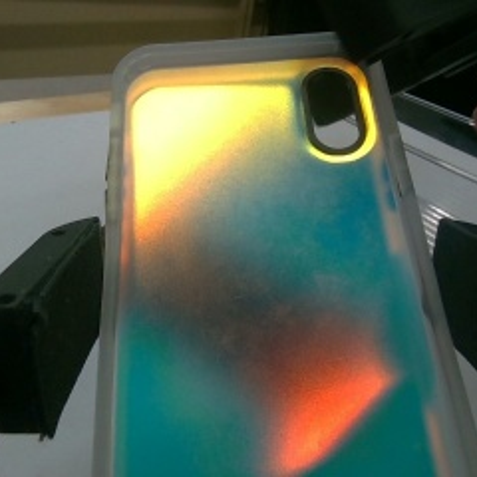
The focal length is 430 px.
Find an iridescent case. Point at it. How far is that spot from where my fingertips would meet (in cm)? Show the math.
Where the fingertips would meet: at (261, 246), depth: about 11.2 cm
Iridescent case: at (277, 354), depth: about 8.0 cm
Forward = object depth - fingertip depth = 8.0 - 11.2 = -3.2 cm
Right of the fingertips: about 0.0 cm
Down from the fingertips: about 2.0 cm
Distance = sqrt(forward^2 + right^2 + down^2) = sqrt((-3.2)^2 + 0.0^2 + 2.0^2) = 3.8 cm
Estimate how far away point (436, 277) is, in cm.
8.5
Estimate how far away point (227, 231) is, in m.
0.090
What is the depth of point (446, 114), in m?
0.324
